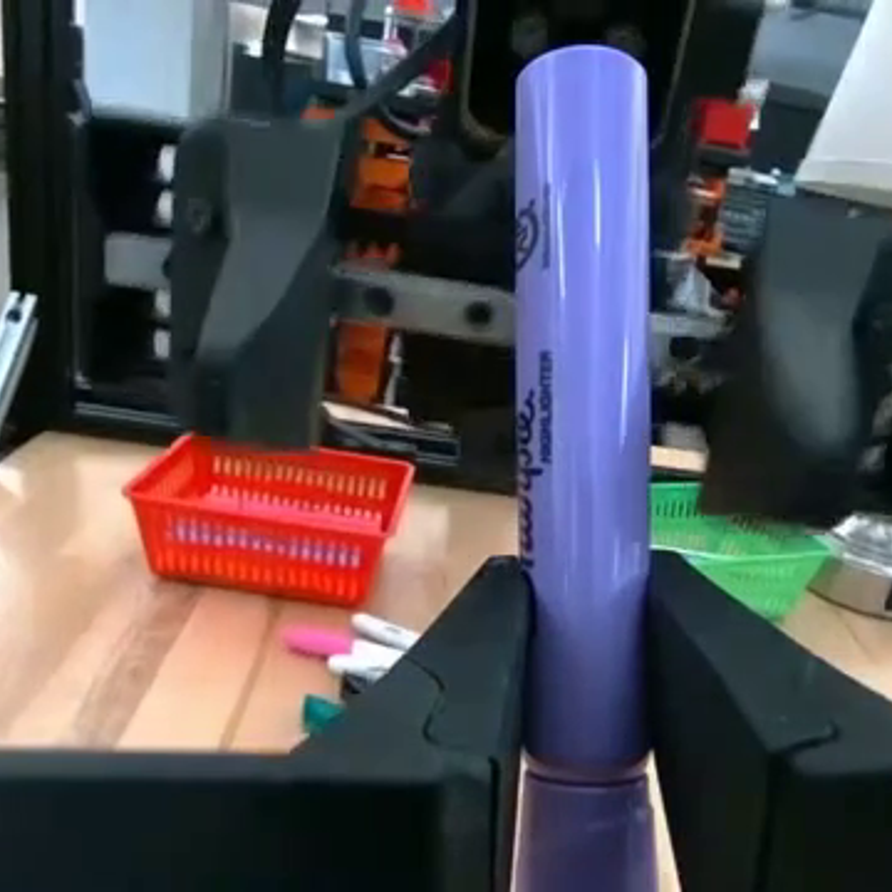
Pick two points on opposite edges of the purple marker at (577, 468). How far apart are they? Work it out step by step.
Real size ≈ 1.5 cm
Opposite edges: (519, 468), (647, 468)
Apparent size = 647 − 519 = 128 px
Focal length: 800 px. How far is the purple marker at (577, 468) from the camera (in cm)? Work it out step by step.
Depth = focal length × real size ÷ apparent size = 800 × 1.5 ÷ 128 = 9.4 cm
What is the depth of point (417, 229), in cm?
16.1
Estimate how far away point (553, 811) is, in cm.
8.9
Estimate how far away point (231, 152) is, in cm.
13.7
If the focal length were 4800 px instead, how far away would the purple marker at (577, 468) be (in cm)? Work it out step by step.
Depth = focal length × real size ÷ apparent size = 4800 × 1.5 ÷ 128 = 56.2 cm
